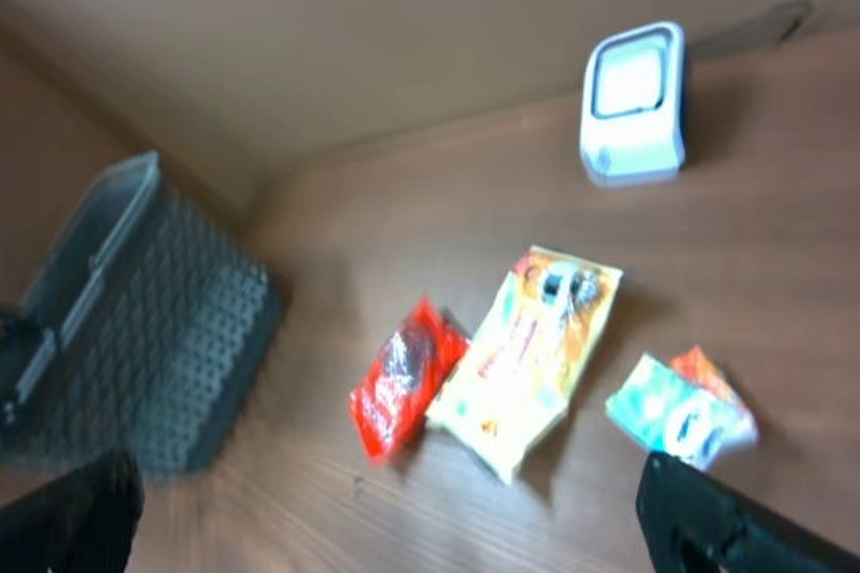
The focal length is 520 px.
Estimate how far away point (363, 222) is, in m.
0.801
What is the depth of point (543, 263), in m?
0.514
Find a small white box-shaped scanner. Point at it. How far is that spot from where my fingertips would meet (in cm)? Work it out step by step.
Where the fingertips would meet: pixel (389, 474), depth: about 9.5 cm
Small white box-shaped scanner: pixel (634, 85), depth: about 49.7 cm
Forward = object depth - fingertip depth = 49.7 - 9.5 = 40.2 cm
Right of the fingertips: about 23.7 cm
Down from the fingertips: about -22.8 cm
Distance = sqrt(forward^2 + right^2 + down^2) = sqrt(40.2^2 + 23.7^2 + (-22.8)^2) = 51.9 cm
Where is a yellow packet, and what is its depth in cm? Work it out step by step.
Pixel: (499, 405)
Opposite edges: (474, 449), (585, 261)
Apparent span = sqrt((585 - 474)^2 + (449 - 261)^2) = 218 px
Real span: about 19.4 cm
Distance from the camera = focal length * real span / apparent span = 520 * 19.4 / 218 = 46.3 cm
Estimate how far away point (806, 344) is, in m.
0.373
